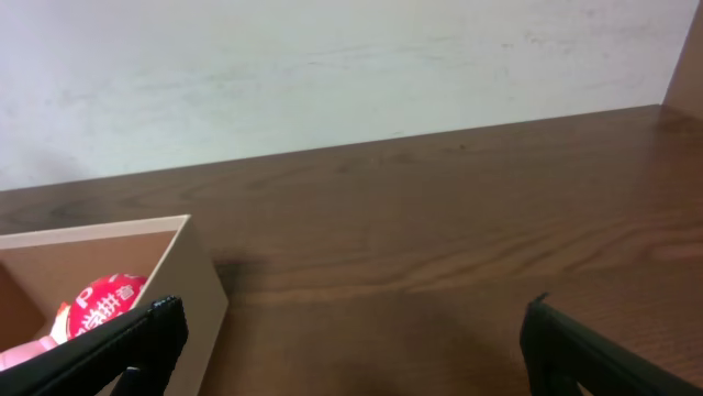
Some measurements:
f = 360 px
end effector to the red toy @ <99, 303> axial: 11.6 centimeters
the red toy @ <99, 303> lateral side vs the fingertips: left
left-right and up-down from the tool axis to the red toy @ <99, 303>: left 17.1 centimeters, down 9.5 centimeters
